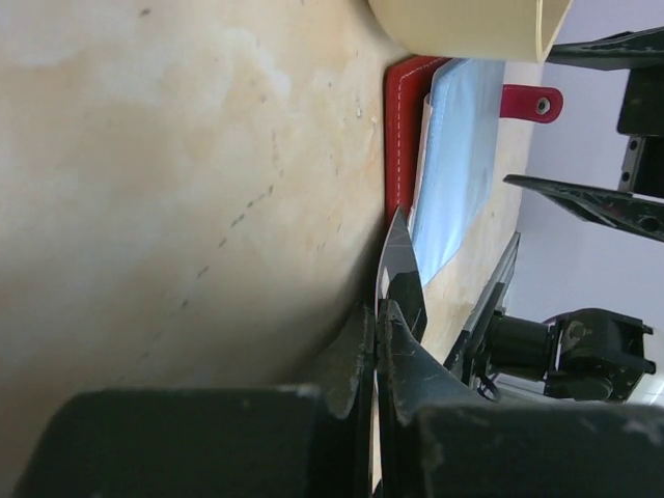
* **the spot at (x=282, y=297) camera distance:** 108 mm
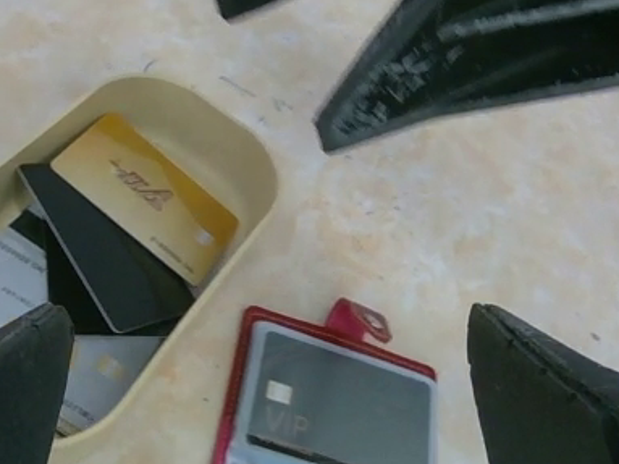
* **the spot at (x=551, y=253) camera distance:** 455 mm
